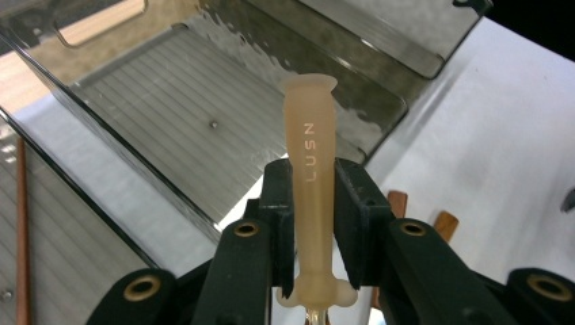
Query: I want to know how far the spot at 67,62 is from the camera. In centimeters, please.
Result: It's roughly 26.0 centimeters from the lens.
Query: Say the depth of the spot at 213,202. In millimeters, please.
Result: The depth is 235 millimeters.
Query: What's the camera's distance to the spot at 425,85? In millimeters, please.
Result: The depth is 234 millimeters.
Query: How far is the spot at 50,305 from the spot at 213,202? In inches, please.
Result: Around 4.8 inches, point to point.
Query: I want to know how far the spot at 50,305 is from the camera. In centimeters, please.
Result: Looks like 19.0 centimeters.
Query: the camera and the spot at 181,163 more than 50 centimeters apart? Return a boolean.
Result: false
